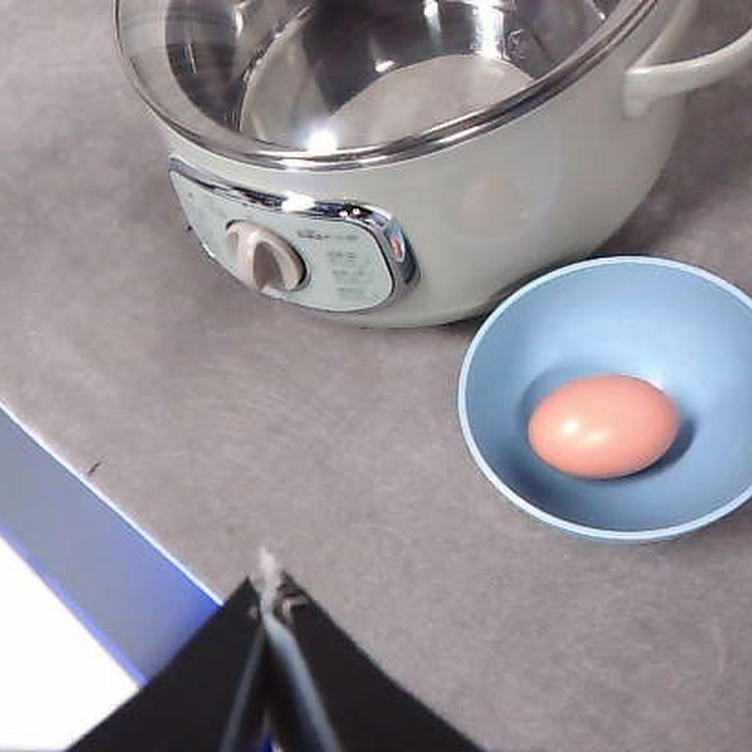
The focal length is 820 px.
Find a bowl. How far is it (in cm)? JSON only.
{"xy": [661, 321], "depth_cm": 35.4}
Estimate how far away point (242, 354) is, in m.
0.451
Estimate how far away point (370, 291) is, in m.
0.364
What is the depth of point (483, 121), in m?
0.291
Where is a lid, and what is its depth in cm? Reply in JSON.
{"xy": [282, 83], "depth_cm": 45.7}
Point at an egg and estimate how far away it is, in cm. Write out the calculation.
Position in the image: (604, 425)
Endpoints: (603, 376), (603, 478)
Size in the image = 478 - 376 = 102 px
True size: about 4.3 cm
Depth = focal length * true size / size in the image = 820 * 4.3 / 102 = 34.6 cm
